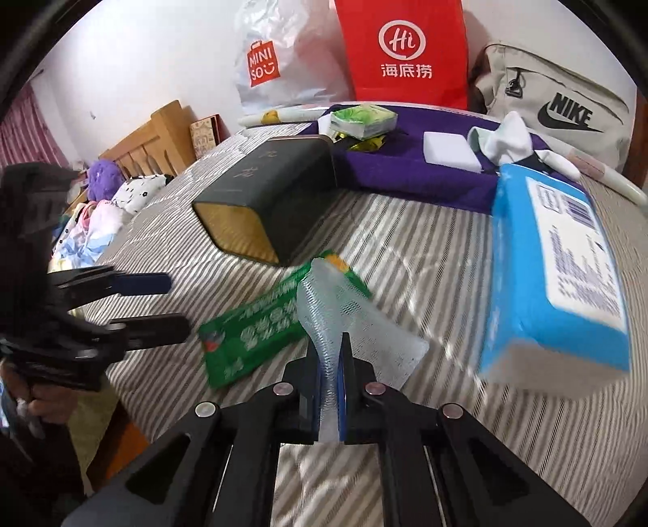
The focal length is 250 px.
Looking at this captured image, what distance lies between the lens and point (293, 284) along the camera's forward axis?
0.178m

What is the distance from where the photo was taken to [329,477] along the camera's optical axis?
10.1cm

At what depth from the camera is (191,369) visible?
0.153m

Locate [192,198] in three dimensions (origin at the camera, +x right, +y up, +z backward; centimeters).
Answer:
(-20.7, 11.8, -32.3)

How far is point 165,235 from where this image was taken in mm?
272

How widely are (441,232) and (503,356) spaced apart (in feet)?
0.422

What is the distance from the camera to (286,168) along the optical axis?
0.578 feet

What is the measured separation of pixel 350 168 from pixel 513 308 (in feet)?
0.632

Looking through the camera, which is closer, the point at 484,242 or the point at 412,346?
the point at 412,346

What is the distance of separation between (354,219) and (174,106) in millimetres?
941

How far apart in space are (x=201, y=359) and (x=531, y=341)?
0.196 meters

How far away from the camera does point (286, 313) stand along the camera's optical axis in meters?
0.166

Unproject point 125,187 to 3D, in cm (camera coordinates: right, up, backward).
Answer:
(-126.5, 55.0, -109.2)

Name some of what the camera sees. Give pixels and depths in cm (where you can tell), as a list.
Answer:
- mesh bag (357, 324)
- soft blue tissue pack (559, 264)
- green packet (259, 328): 16.2 cm
- purple cloth (405, 178): 20.7 cm

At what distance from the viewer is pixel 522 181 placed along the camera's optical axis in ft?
0.420

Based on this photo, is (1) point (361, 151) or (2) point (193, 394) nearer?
(2) point (193, 394)

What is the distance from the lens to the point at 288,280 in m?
0.183

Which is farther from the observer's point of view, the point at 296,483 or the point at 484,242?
the point at 484,242
